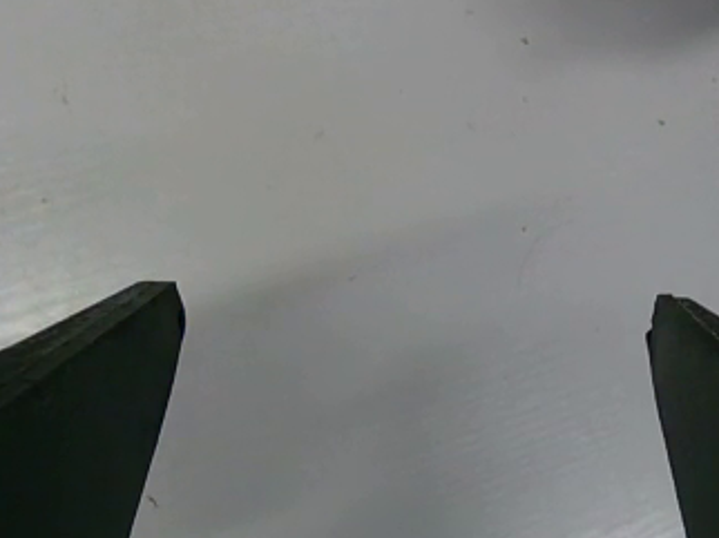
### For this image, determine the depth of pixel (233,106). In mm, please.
284 millimetres

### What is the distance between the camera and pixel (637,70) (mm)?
328 millimetres

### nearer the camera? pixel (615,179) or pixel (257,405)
pixel (257,405)

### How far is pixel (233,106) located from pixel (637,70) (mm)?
156 millimetres

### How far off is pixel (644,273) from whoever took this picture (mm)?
318 millimetres

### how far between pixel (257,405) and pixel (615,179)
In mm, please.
153 millimetres

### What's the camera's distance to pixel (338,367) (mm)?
283 millimetres

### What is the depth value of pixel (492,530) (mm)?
291 millimetres

